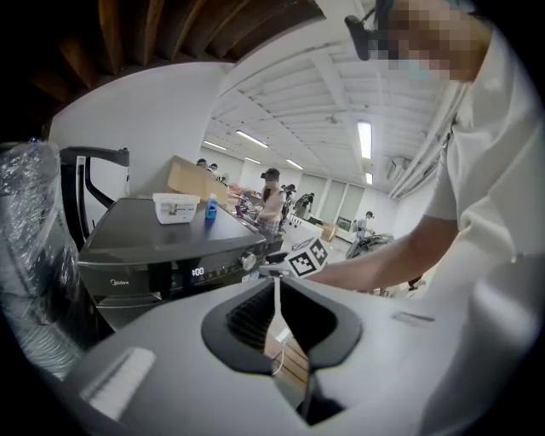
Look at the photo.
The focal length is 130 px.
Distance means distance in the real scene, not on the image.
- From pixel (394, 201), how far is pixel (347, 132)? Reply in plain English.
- approx 11.1 ft
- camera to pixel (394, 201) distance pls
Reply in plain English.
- About 11.7 ft from the camera.
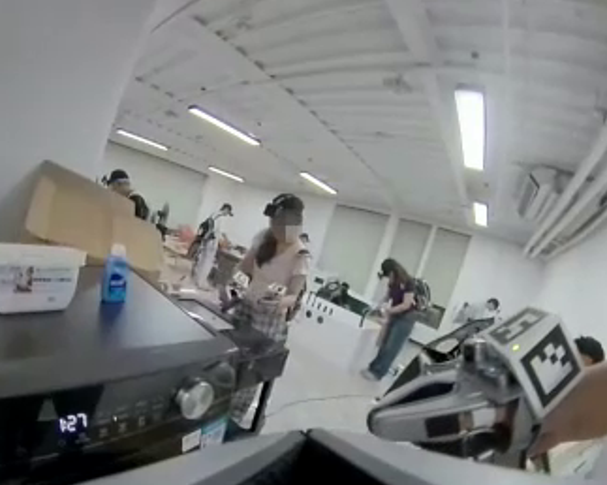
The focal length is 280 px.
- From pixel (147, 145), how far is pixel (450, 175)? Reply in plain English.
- approx 17.5 ft
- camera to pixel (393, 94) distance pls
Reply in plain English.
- About 8.2 ft from the camera.
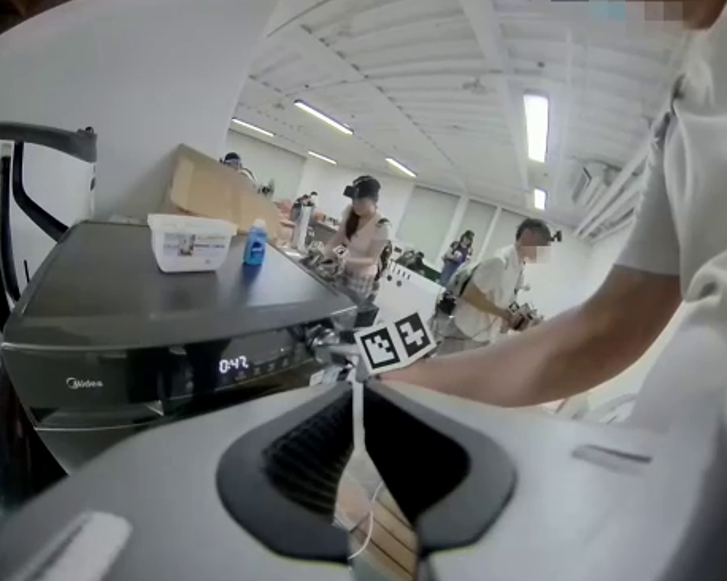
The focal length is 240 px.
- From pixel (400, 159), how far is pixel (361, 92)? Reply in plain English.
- approx 7.0 ft
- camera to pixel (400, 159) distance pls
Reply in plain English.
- About 15.1 ft from the camera.
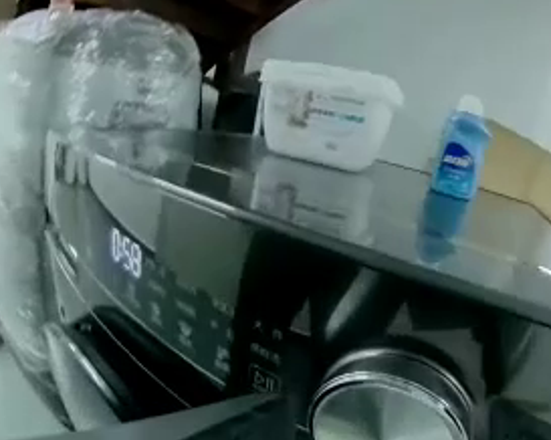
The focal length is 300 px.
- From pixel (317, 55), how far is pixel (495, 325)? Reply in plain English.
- approx 6.1 ft
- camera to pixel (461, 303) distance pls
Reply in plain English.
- About 0.3 ft from the camera.
